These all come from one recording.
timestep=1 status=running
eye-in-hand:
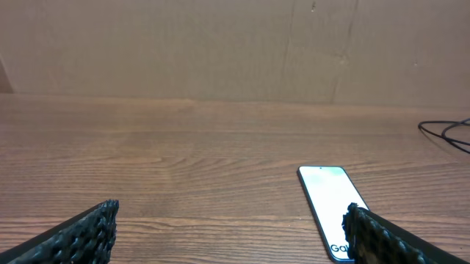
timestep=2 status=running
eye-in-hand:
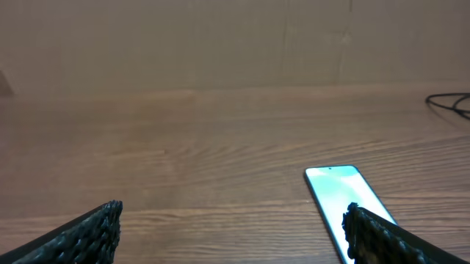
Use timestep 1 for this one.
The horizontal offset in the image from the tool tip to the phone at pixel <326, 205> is 12.2 centimeters right.
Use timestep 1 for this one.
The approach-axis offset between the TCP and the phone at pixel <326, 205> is 16.9 centimeters.
